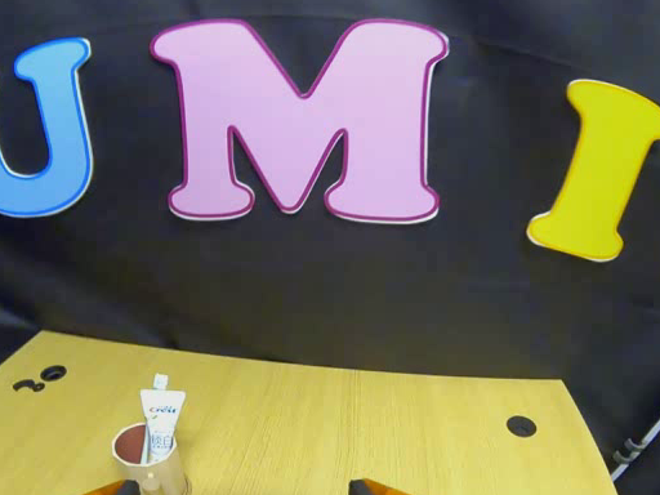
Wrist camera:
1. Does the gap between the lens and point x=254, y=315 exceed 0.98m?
no
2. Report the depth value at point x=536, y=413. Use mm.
614mm
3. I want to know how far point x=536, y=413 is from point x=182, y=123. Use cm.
76.1cm
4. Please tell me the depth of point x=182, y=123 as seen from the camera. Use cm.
49.7cm
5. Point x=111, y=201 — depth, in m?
0.555m
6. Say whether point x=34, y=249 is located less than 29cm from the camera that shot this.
no
